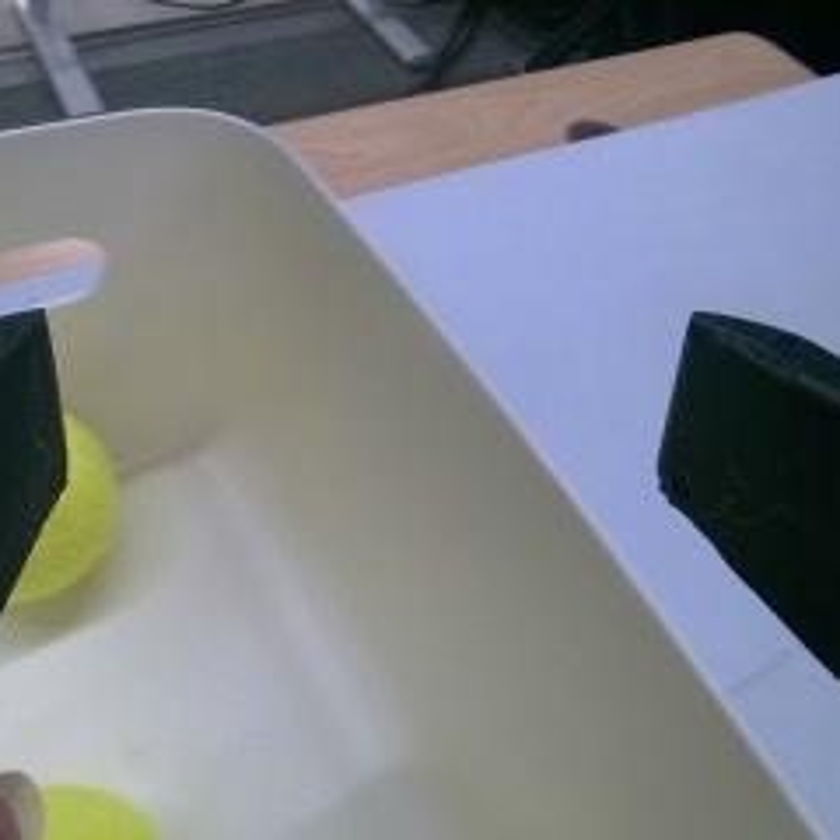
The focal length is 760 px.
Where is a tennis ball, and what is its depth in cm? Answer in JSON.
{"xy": [82, 526], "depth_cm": 24.2}
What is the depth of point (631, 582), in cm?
14.3
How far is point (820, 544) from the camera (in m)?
0.08
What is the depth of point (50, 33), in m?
1.61
